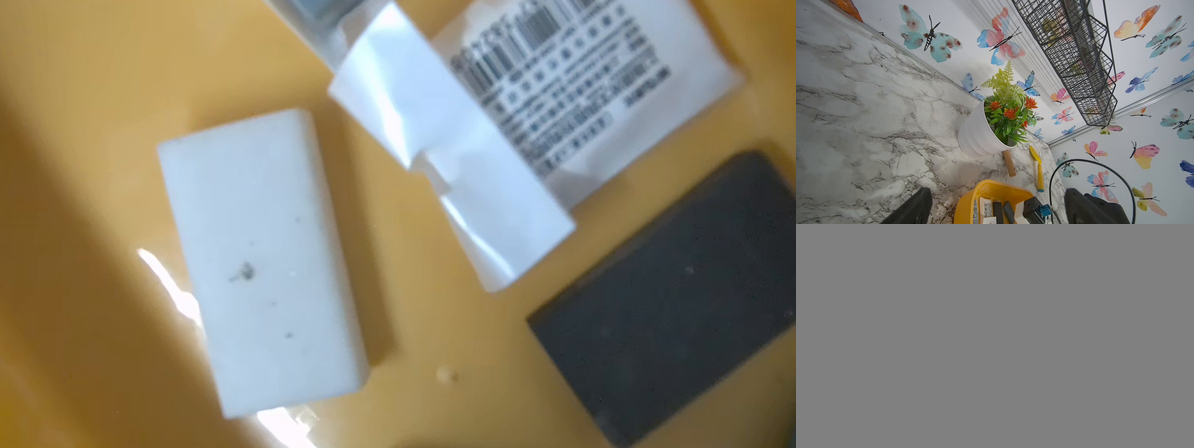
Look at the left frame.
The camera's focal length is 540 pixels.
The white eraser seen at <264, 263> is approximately 2.5 cm in width.
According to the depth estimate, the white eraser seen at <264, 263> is 8.8 cm from the camera.
